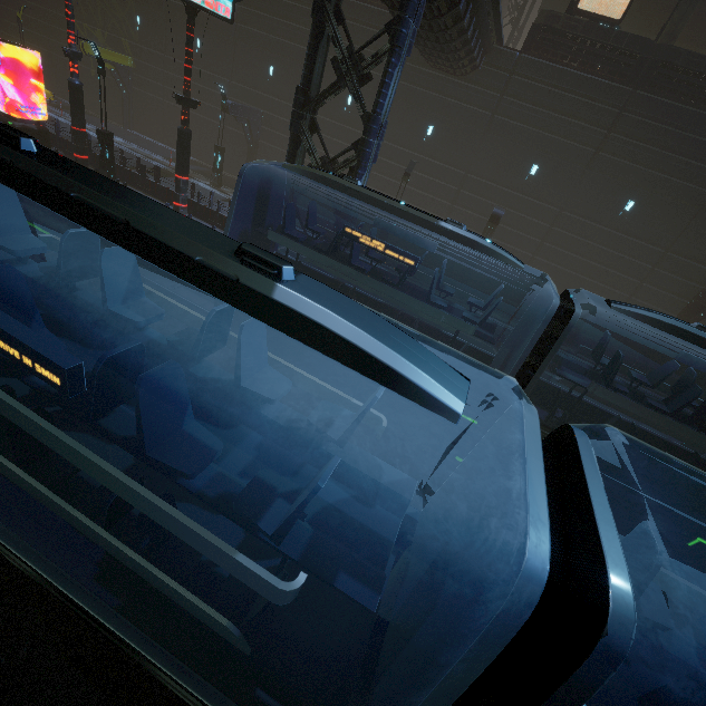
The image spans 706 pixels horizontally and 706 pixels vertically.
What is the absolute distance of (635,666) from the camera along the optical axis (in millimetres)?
3261

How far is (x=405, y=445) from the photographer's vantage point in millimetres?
10938

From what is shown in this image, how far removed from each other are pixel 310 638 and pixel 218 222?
17.9 meters

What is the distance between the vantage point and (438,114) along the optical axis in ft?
70.5

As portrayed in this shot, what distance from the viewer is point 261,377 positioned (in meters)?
4.14

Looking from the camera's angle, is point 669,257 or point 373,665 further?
point 669,257

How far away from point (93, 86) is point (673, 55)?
40.1 meters

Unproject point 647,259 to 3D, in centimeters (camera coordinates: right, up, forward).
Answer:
(1673, 532, 2026)

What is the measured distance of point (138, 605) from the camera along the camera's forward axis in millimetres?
3271

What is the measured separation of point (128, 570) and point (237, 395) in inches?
91.3

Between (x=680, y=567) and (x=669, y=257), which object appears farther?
(x=669, y=257)

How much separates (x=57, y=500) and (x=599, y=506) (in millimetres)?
4543

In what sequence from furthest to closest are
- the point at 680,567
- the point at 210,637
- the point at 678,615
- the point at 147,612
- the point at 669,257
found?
the point at 669,257, the point at 678,615, the point at 680,567, the point at 210,637, the point at 147,612

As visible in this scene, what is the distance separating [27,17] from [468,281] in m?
41.8

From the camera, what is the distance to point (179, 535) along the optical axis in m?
2.72

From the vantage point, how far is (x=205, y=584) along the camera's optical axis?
4.20 meters

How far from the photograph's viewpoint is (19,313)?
11.4 feet

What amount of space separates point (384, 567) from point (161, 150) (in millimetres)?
33419

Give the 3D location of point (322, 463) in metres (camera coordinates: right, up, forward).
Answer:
(-0.33, -1.22, 3.95)

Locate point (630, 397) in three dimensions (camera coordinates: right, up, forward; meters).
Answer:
(6.74, -1.08, 8.64)

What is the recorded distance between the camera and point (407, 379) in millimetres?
2394

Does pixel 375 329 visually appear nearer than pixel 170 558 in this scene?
Yes

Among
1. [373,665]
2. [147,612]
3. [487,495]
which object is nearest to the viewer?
[487,495]
